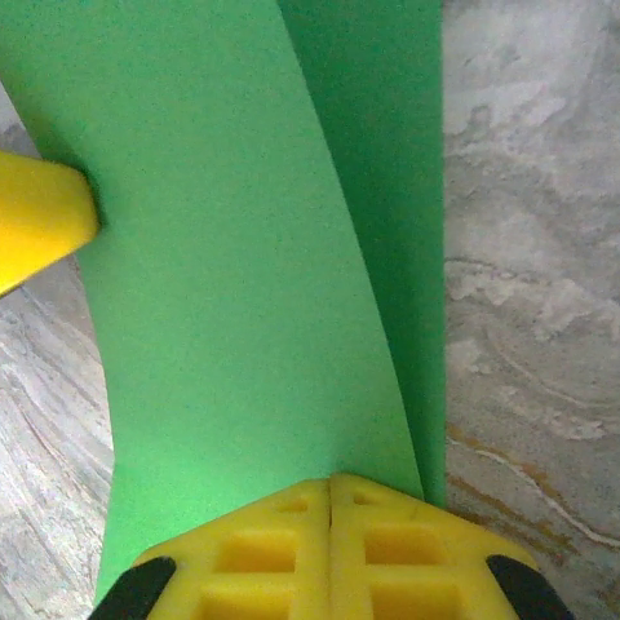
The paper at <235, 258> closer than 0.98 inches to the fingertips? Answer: no
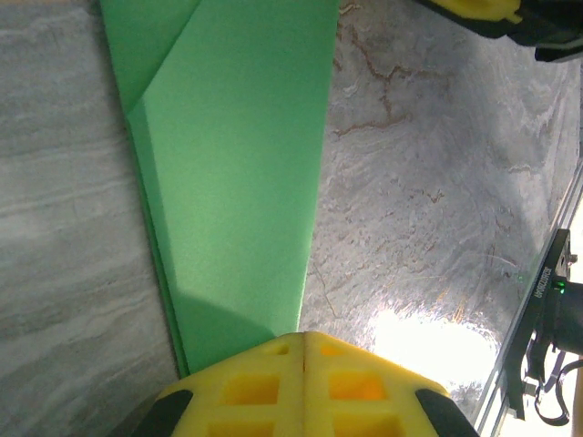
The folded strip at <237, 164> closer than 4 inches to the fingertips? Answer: yes
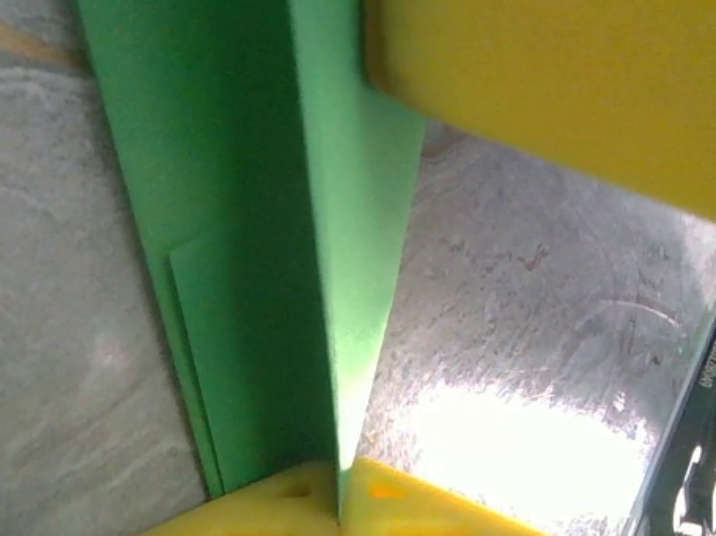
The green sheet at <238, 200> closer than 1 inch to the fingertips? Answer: no
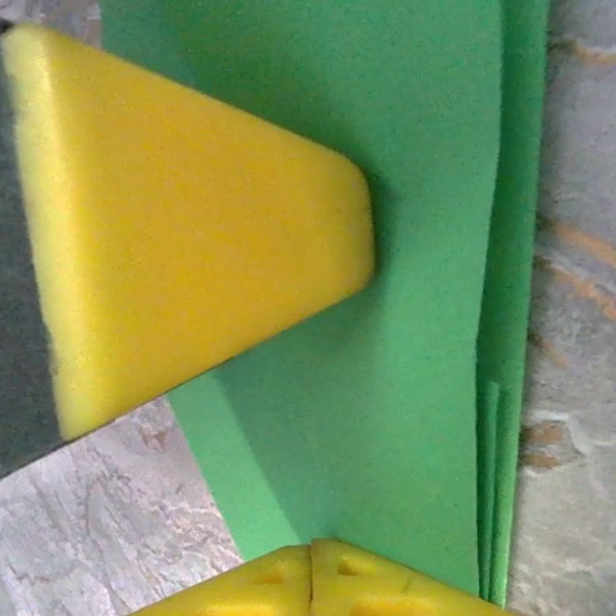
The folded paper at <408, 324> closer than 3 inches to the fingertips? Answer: yes
